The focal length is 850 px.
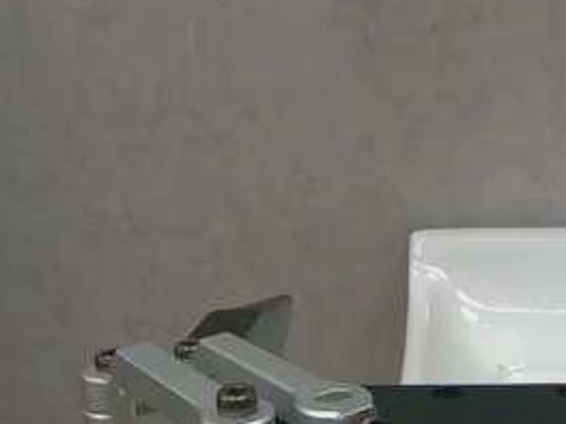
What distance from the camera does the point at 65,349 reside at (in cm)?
71.3

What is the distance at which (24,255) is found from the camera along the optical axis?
27.11 inches

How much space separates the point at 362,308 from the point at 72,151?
241 mm

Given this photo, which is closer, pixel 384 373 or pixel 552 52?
pixel 552 52

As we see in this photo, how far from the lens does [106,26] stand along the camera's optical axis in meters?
0.61

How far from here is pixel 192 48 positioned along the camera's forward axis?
1.980 feet

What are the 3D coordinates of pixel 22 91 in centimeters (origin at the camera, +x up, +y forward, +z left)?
(8.7, 64.0, 18.2)

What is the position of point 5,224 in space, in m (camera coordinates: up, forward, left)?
(-0.007, 0.682, 0.202)

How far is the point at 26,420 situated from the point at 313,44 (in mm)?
388

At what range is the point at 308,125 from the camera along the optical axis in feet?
1.99

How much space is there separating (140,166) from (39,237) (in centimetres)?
9.9

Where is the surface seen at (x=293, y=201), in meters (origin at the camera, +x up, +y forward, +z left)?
(0.008, 0.632, -0.009)

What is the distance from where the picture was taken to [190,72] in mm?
611

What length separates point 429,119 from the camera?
1.932ft

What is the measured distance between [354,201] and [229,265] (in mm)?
108

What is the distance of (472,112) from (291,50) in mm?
133

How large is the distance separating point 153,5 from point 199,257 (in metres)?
0.19

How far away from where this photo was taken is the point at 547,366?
557mm

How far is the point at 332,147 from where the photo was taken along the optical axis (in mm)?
610
